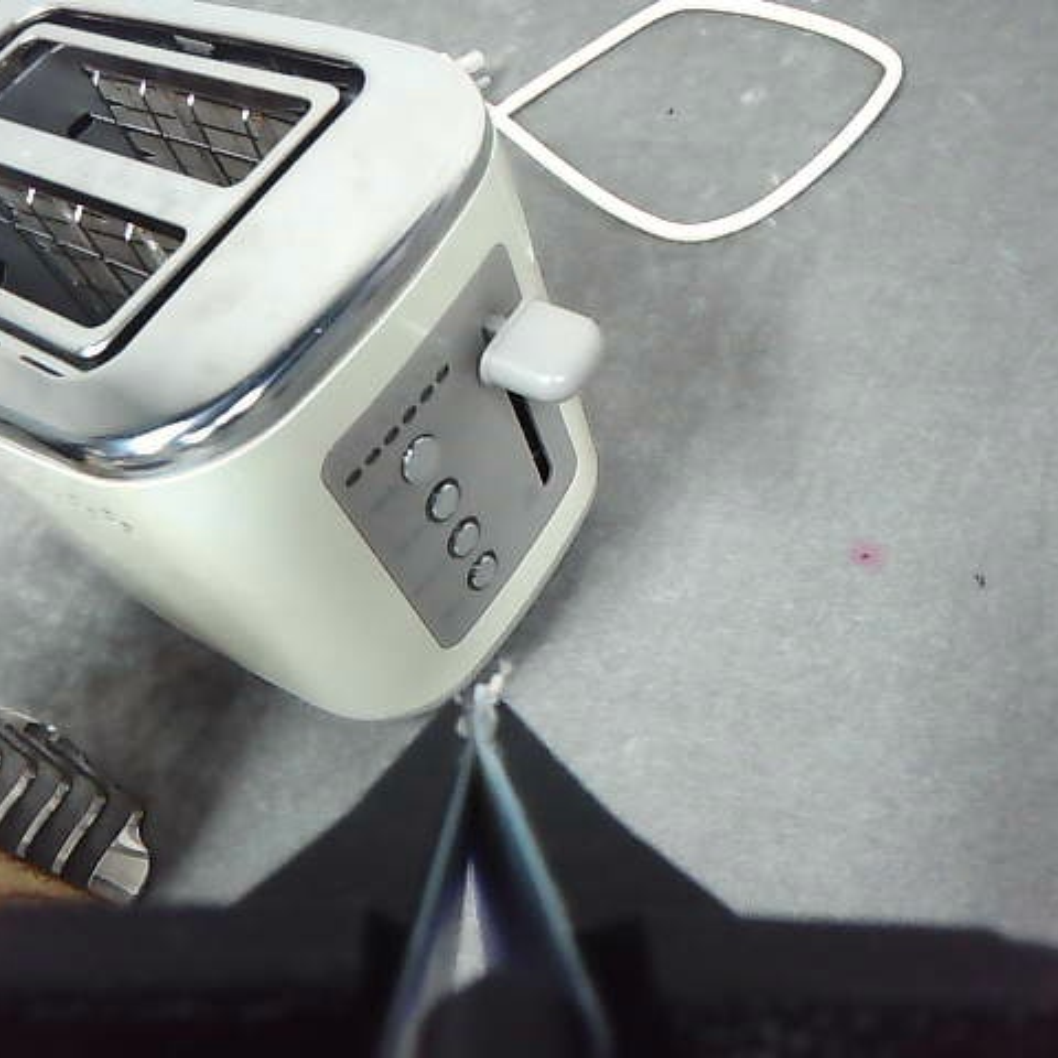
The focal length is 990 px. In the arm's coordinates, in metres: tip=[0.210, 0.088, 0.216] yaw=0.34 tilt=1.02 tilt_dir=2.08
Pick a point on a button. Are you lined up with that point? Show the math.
Button: at (543, 351)
Where the gripper would land if it went straight down: (667, 1007)
Error right in the image ≈ -0.004 m
Error up in the image ≈ 0.133 m
Image right, in the arm's axes = (cos(yaw), sin(yaw)) = (cos(0.34), sin(0.34)) = (0.943, 0.333)
Image up, in the arm's axes = (-sin(yaw), cos(yaw)) = (-0.333, 0.943)
Move = error right * image right + error up * image up = -0.004 * (0.943, 0.333) + 0.133 * (-0.333, 0.943) = (-0.048, 0.124) m
New position = tip + move = (0.210, 0.088) + (-0.048, 0.124) = (0.162, 0.212) m
Distance to move = sqrt((-0.048)^2 + 0.124^2) = 0.133 m
Lined up (within 0.02 m)? 0.133 >= 0.02, so no
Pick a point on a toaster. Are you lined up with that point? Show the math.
Toaster: at (214, 289)
Where the gripper would land if it went straight down: (667, 1007)
Error right in the image ≈ -0.075 m
Error up in the image ≈ 0.129 m
Image right, in the arm's axes = (cos(yaw), sin(yaw)) = (cos(0.34), sin(0.34)) = (0.943, 0.333)
Image up, in the arm's axes = (-sin(yaw), cos(yaw)) = (-0.333, 0.943)
Move = error right * image right + error up * image up = -0.075 * (0.943, 0.333) + 0.129 * (-0.333, 0.943) = (-0.114, 0.097) m
New position = tip + move = (0.210, 0.088) + (-0.114, 0.097) = (0.096, 0.185) m
Distance to move = sqrt((-0.114)^2 + 0.097^2) = 0.150 m
Lined up (within 0.02 m)? 0.150 >= 0.02, so no
